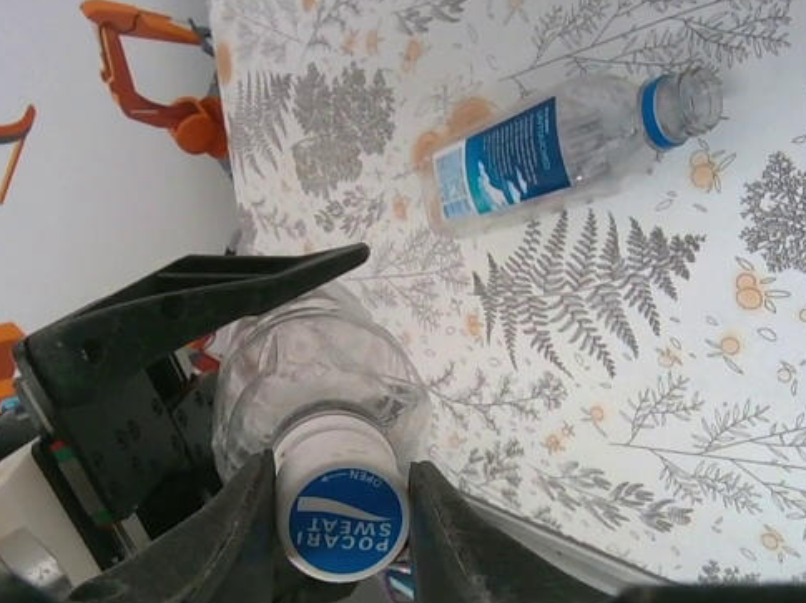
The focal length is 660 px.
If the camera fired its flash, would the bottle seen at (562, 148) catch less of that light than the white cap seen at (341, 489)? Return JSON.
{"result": "yes"}

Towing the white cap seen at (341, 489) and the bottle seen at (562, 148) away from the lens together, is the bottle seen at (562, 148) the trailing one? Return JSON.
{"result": "no"}

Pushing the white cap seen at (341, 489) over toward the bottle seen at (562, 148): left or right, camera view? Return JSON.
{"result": "right"}

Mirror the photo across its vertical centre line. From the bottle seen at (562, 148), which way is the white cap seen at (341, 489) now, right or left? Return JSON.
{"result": "right"}

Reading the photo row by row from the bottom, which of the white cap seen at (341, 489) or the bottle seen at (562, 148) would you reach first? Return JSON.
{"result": "the white cap"}

